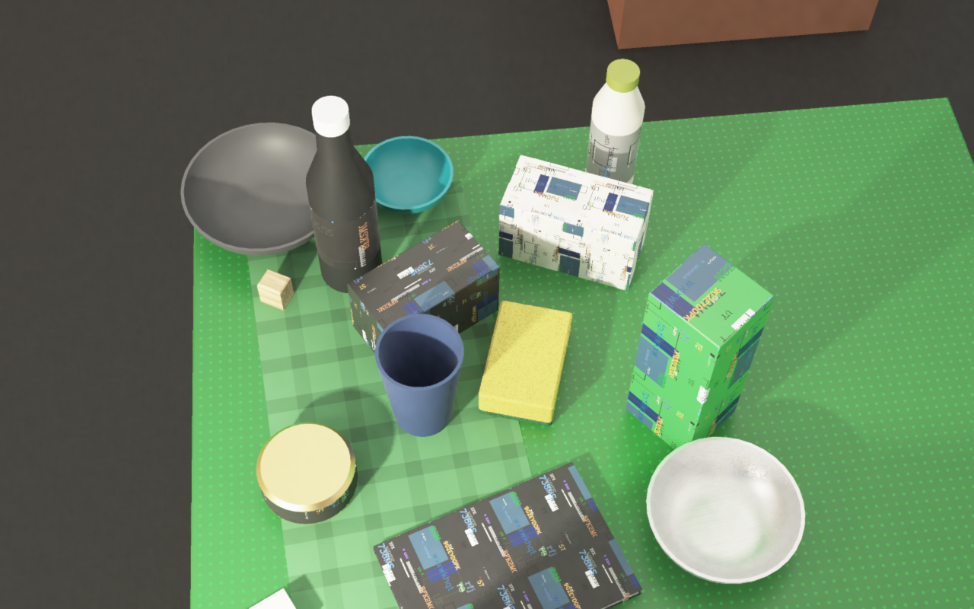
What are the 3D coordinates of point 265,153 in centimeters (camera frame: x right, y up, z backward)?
(-22.4, 15.3, -135.2)

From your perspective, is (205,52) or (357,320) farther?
(205,52)

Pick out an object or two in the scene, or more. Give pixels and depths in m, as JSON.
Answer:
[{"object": "bottle", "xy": [616, 124], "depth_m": 1.256}, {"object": "cup", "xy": [420, 365], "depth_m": 1.195}]

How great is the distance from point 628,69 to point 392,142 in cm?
26.0

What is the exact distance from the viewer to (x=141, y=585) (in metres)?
1.84

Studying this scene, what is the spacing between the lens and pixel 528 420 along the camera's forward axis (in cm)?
120.2

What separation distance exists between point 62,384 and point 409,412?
103.4 centimetres

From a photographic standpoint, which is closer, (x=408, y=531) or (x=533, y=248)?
(x=408, y=531)

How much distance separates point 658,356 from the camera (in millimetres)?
1107

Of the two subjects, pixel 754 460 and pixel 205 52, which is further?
pixel 205 52

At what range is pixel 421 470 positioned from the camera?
1180mm

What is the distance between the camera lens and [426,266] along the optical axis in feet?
3.97

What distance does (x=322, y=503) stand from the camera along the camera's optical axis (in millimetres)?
1126

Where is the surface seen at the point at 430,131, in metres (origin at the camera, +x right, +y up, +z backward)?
(-0.097, 0.296, -2.282)

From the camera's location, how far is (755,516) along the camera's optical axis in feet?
3.79

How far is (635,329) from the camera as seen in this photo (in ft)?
4.14

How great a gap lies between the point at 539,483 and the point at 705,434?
0.508 ft

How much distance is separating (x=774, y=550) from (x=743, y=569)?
0.03 m
